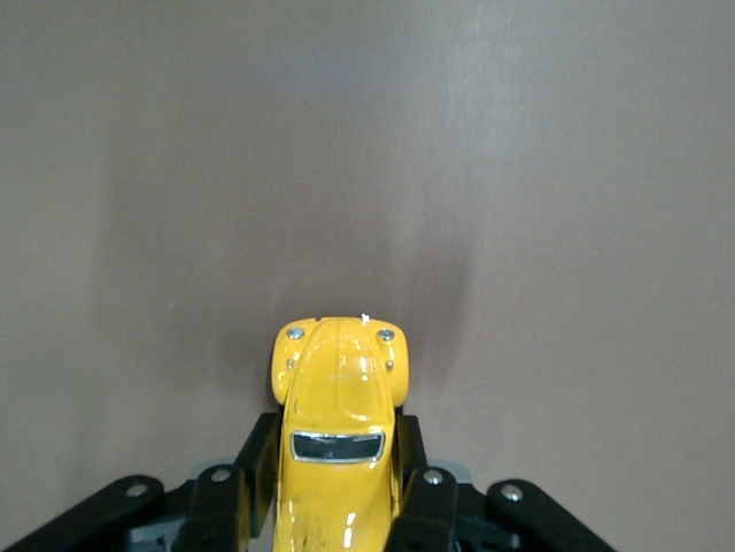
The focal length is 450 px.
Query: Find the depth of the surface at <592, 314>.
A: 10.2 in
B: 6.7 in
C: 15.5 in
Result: B
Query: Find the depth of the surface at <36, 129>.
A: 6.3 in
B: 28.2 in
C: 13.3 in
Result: A
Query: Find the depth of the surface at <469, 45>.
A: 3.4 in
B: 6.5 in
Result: B
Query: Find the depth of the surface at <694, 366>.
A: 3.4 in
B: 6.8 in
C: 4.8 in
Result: B
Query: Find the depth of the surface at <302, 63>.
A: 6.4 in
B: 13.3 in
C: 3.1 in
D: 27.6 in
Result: A
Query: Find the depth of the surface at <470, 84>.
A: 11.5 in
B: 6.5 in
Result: B
